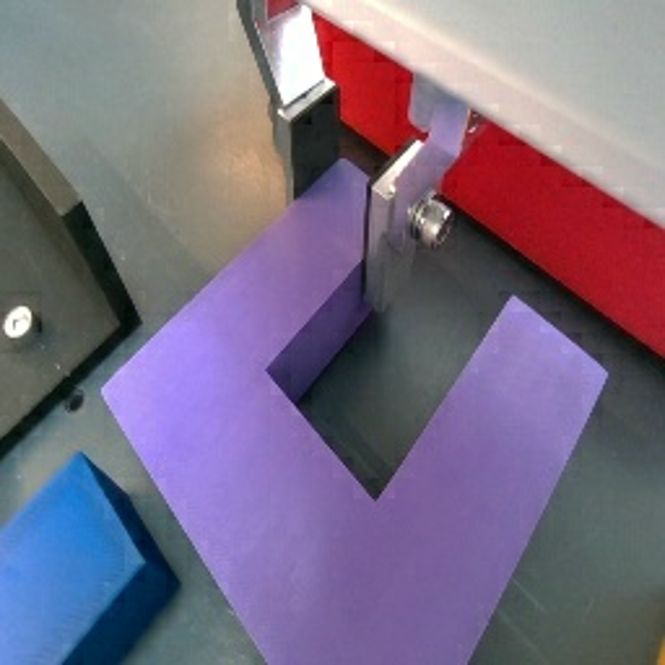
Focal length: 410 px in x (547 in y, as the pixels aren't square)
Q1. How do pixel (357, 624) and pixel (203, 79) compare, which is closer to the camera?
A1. Weighing pixel (357, 624) against pixel (203, 79) for camera distance, the nearer is pixel (357, 624).

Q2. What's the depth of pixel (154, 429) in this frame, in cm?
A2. In camera coordinates, pixel (154, 429) has a depth of 10.9 centimetres.

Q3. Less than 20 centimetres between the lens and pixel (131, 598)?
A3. Yes

